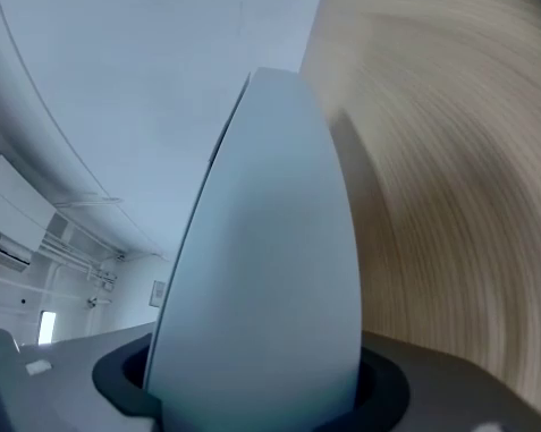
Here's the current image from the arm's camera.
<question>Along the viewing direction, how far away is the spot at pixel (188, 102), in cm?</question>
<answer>Roughly 66.9 centimetres.</answer>
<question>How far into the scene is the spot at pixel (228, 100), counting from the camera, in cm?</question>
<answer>Roughly 67.3 centimetres from the viewpoint.</answer>
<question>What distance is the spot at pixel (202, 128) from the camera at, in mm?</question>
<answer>About 787 millimetres from the camera.</answer>
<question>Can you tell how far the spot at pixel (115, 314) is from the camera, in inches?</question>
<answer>78.1 inches.</answer>
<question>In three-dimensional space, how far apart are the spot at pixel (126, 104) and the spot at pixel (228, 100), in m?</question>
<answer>It comes to 0.527 metres.</answer>
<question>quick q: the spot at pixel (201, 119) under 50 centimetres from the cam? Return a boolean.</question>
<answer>False</answer>
